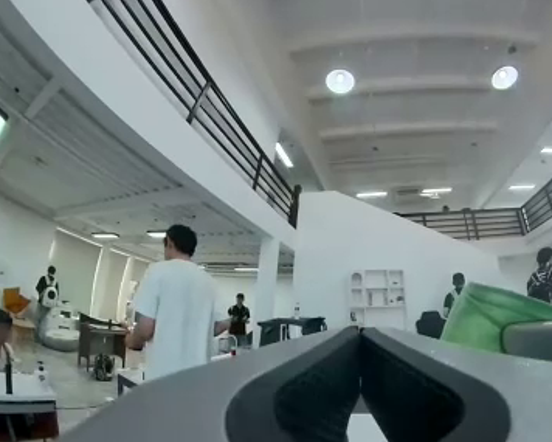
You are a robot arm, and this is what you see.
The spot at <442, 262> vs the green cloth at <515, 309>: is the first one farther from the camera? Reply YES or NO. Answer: YES
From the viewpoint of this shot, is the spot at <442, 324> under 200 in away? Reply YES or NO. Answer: YES
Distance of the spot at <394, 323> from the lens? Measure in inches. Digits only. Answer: 130
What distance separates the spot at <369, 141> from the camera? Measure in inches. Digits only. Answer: 243
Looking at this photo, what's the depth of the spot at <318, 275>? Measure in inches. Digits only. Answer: 164
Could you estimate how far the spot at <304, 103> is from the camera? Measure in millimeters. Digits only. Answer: 5226
